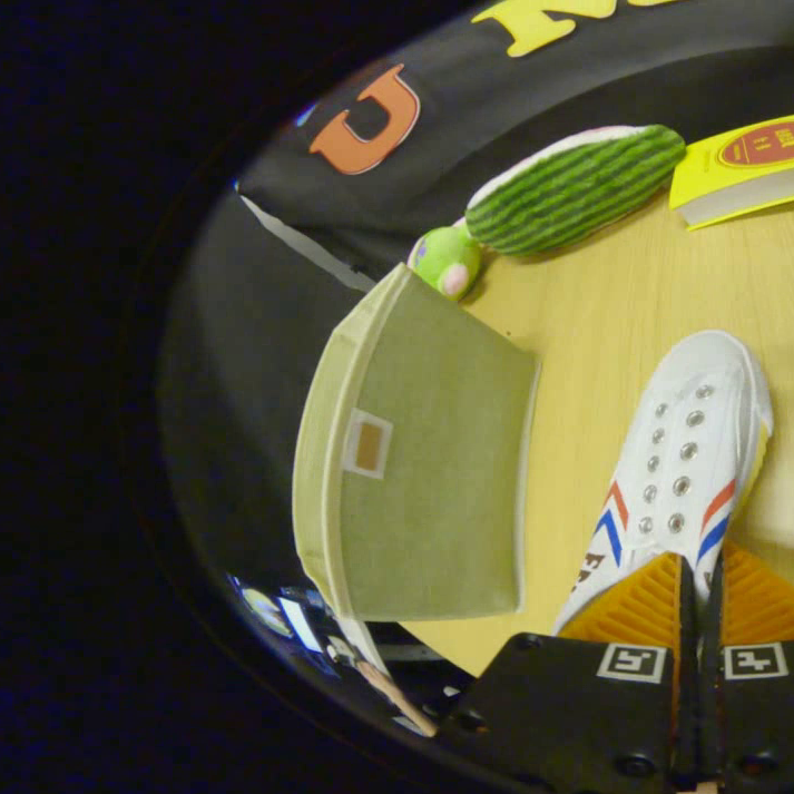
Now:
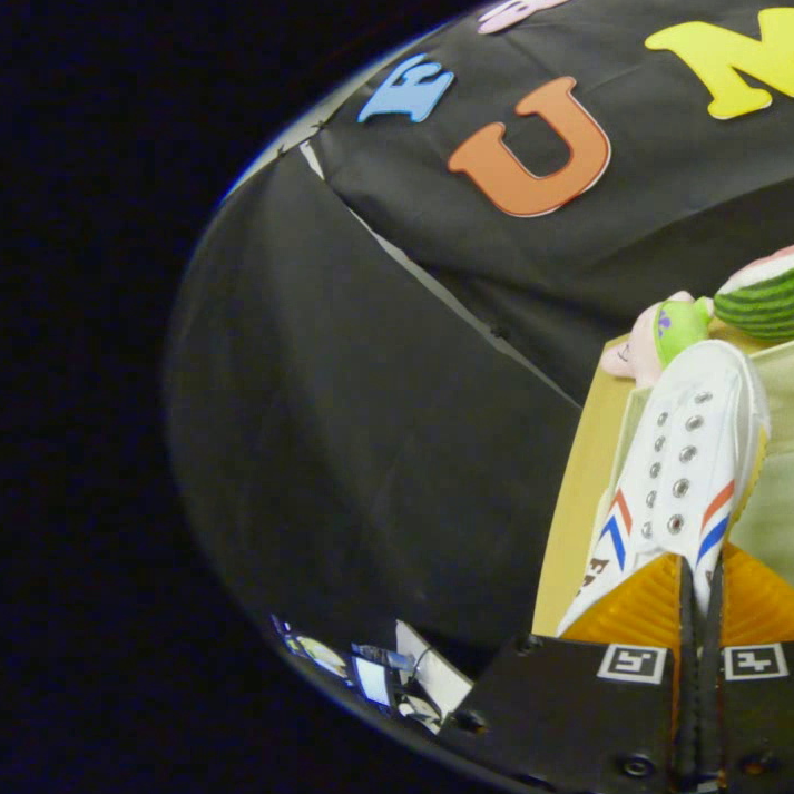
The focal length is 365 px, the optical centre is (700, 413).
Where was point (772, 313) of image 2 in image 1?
[491, 231]
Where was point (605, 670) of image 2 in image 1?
on the gripper
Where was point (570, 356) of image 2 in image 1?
hidden
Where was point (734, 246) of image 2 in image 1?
hidden
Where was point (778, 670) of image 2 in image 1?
on the gripper
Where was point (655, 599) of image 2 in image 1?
on the gripper
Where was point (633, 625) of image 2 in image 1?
on the gripper
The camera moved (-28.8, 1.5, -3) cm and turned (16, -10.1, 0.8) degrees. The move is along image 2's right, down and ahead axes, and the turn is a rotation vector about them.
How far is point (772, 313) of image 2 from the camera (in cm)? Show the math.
In image 1: (491, 231)
Lens distortion: too large to triangulate
Estimated depth ≈ 46.9 cm
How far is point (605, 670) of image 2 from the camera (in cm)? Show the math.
In image 1: it moves with the camera, so can't triangulate
Estimated depth ≈ 6.0 cm
